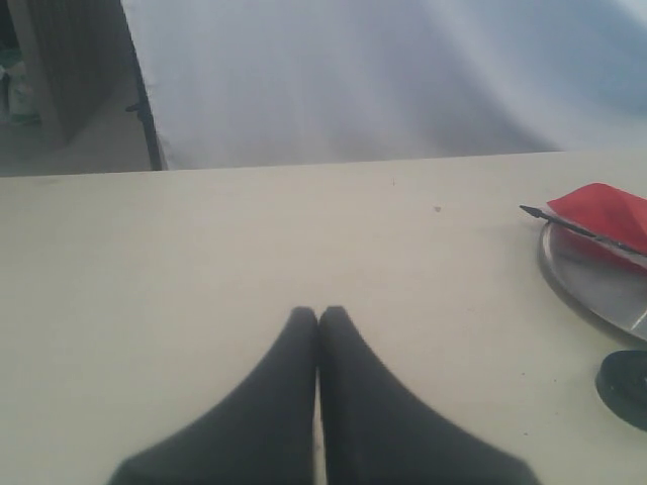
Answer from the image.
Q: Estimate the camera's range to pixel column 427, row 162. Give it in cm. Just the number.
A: 74.2
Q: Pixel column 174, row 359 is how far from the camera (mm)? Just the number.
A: 388
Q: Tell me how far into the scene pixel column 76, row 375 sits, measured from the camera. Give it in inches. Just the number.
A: 14.7
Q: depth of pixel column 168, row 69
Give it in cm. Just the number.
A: 102.5
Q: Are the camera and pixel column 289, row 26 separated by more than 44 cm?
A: Yes
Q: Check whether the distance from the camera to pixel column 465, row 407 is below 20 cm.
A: No
